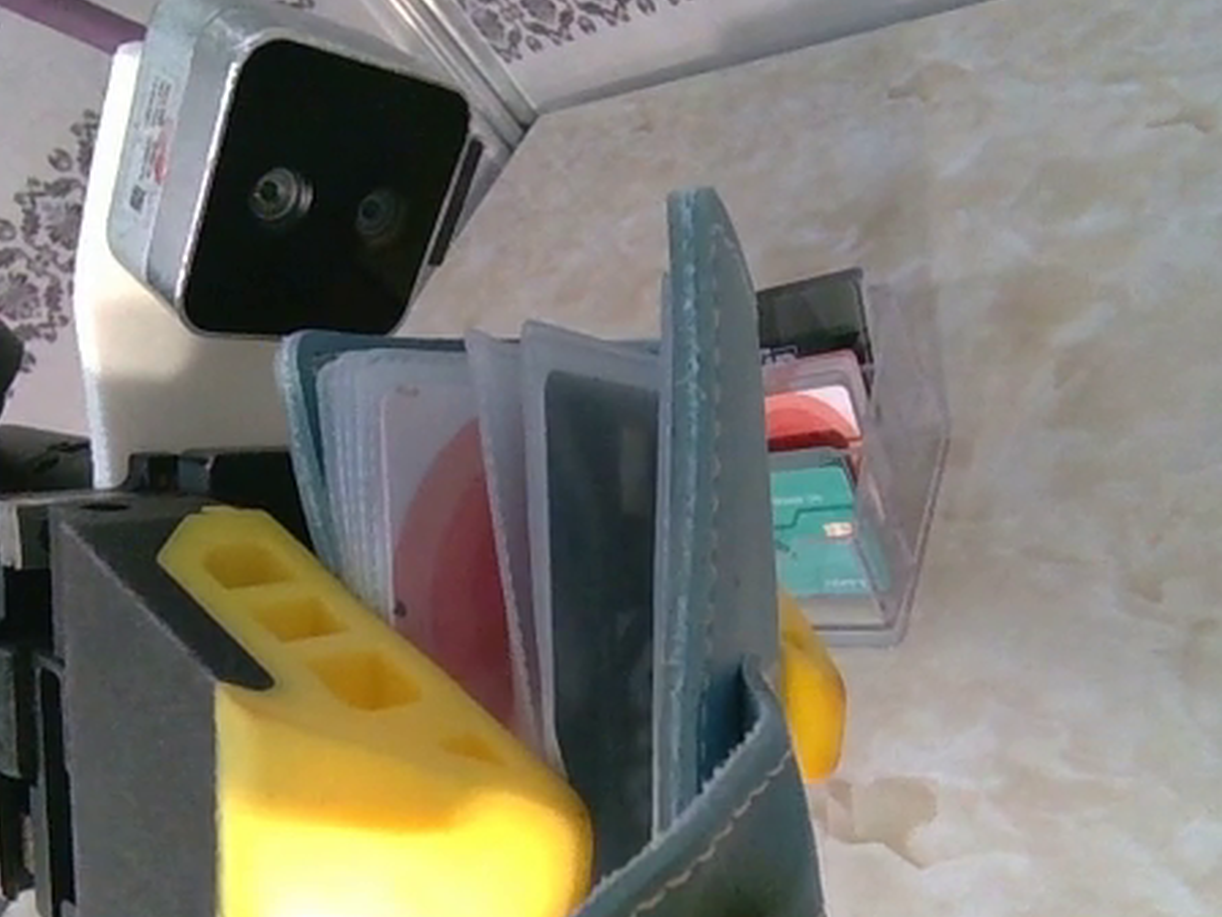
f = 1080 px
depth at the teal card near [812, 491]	0.38 metres
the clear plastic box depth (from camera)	0.37 metres
